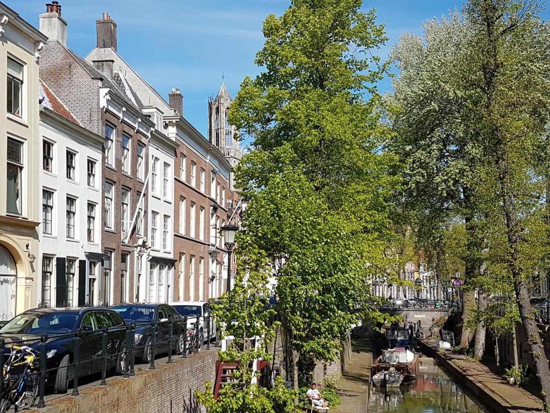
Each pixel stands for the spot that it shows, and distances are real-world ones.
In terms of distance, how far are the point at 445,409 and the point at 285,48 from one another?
1832 centimetres

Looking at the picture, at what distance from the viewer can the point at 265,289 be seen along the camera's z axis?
18.5 metres

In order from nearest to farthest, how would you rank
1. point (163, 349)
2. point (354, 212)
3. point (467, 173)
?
point (163, 349)
point (354, 212)
point (467, 173)

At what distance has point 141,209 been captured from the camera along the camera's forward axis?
36.9m

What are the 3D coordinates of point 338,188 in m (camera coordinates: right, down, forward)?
(2.49, -0.69, 27.03)

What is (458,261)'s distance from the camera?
201 feet

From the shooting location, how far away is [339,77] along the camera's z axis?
28.2 m

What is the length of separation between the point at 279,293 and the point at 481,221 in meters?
8.17

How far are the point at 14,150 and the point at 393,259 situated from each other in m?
14.9

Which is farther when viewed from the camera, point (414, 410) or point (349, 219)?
point (414, 410)

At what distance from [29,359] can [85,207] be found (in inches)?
759

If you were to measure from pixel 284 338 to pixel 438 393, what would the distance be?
1588 centimetres

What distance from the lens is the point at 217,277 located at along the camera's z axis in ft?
174

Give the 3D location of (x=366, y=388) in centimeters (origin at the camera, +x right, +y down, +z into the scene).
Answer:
(410, 810, 3092)

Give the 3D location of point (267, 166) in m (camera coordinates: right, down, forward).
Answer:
(-0.28, -1.60, 27.59)

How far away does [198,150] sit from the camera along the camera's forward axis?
48.4 meters

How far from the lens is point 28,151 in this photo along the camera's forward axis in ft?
81.5

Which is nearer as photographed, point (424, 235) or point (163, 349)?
point (163, 349)

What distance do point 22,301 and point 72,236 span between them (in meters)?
4.97

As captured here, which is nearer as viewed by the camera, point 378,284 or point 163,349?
point 163,349

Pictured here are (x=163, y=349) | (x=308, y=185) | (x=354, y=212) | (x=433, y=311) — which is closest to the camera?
(x=163, y=349)

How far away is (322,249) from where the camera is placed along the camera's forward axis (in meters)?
20.7

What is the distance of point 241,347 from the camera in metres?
18.3
